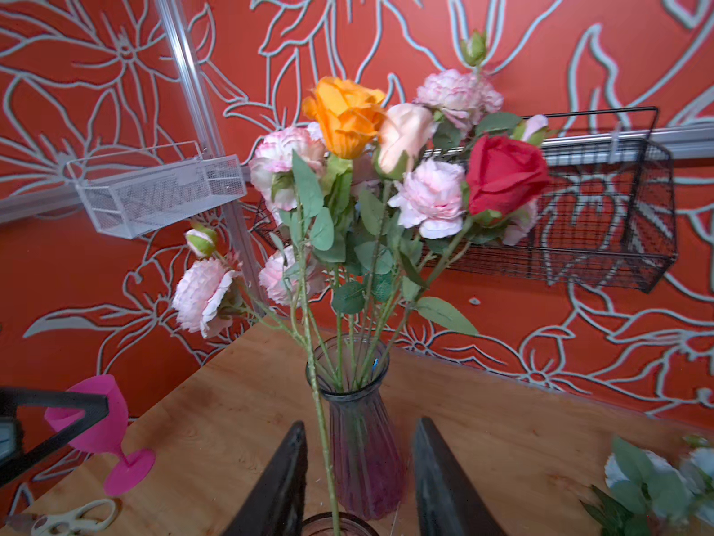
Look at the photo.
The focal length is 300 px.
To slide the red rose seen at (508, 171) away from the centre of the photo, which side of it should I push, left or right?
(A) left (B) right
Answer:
(A) left
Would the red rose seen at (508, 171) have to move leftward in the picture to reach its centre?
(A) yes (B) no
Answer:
(A) yes
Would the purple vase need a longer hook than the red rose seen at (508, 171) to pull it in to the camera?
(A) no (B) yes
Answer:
(B) yes
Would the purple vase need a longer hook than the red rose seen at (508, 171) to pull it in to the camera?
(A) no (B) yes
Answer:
(B) yes
